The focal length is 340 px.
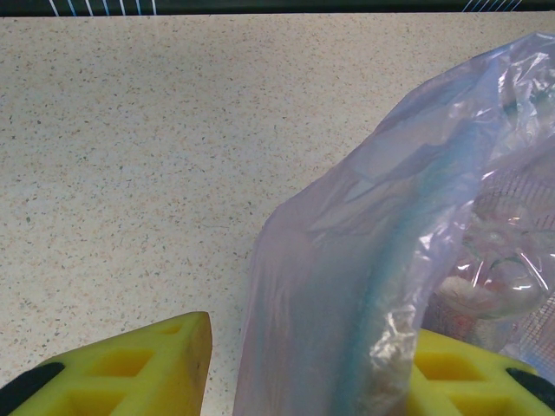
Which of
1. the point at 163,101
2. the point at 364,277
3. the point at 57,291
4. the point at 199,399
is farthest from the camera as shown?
the point at 163,101

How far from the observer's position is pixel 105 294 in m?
0.306

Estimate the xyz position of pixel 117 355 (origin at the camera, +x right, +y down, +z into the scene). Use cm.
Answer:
(-3.3, 3.1, 6.9)

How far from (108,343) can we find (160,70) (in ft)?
1.275

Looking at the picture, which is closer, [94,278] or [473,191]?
[473,191]

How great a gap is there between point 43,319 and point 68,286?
3.2 centimetres

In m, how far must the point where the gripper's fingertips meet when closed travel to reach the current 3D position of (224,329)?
0.245

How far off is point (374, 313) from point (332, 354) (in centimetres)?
1.1

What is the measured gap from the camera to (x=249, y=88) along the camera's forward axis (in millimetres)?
413

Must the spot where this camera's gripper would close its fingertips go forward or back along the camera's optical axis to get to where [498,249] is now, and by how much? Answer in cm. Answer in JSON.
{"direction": "forward", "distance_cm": 7.5}

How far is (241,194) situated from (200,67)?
0.171m

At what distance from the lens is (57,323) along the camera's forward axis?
29.1 cm

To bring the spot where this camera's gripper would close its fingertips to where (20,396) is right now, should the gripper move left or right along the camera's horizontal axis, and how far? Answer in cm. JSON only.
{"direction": "left", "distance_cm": 4.3}

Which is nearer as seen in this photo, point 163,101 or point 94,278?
point 94,278

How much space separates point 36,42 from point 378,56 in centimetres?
42.7

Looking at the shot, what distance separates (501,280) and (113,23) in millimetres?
466

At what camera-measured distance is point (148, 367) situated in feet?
0.208

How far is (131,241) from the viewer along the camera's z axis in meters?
0.326

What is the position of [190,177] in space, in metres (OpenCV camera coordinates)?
(-0.093, -0.032, 0.360)

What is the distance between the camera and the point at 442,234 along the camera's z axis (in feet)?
0.205

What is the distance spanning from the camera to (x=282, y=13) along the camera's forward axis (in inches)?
18.52

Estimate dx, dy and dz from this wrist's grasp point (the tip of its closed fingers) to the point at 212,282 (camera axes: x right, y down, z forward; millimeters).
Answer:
(-65, 39, 237)

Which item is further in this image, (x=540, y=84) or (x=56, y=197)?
(x=56, y=197)

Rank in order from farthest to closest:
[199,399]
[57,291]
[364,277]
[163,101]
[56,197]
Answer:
[163,101], [56,197], [57,291], [199,399], [364,277]

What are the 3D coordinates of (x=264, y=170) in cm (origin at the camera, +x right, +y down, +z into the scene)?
(-1.5, -4.2, 38.1)

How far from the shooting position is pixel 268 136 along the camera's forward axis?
397mm

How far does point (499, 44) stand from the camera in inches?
21.55
